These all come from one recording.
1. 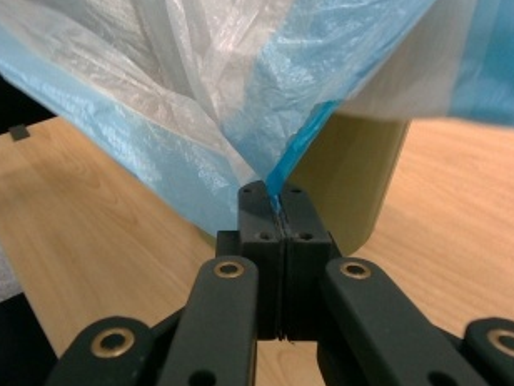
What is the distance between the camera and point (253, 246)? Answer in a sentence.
The depth is 7.9 centimeters.
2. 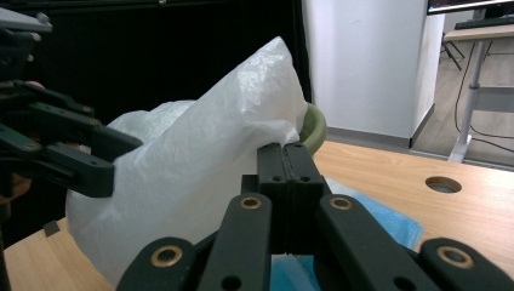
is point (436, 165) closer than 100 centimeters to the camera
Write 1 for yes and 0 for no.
1
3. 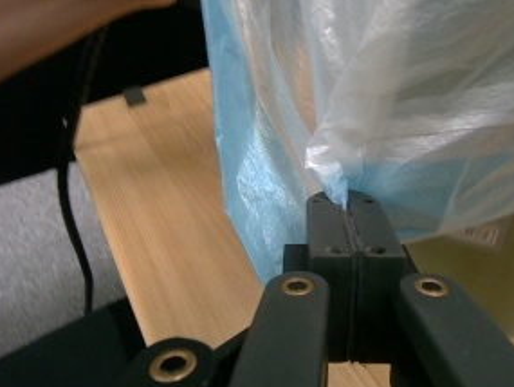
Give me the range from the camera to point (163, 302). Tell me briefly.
About 24.7 centimeters.
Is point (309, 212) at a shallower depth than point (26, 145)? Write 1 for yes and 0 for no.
1
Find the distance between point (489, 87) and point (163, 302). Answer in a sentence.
It's about 21.5 centimeters.
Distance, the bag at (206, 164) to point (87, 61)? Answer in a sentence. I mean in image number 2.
I'd say 118.2 centimeters.
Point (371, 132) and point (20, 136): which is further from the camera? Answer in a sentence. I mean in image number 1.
Point (20, 136) is the farther one.
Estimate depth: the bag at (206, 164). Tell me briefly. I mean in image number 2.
Around 12.7 centimeters.
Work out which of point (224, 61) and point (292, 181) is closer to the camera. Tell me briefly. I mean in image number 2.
Should be point (292, 181).
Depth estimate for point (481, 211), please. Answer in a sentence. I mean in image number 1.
That's 31.8 centimeters.
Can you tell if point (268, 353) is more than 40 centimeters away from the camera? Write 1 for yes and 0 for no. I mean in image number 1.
0
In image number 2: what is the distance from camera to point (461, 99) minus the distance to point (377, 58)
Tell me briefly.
Roughly 65.9 centimeters.
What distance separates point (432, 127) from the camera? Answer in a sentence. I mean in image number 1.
It's about 44.6 centimeters away.
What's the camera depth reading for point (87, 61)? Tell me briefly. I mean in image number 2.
Roughly 105.1 centimeters from the viewpoint.
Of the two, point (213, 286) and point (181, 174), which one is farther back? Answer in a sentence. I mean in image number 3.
Point (181, 174) is more distant.
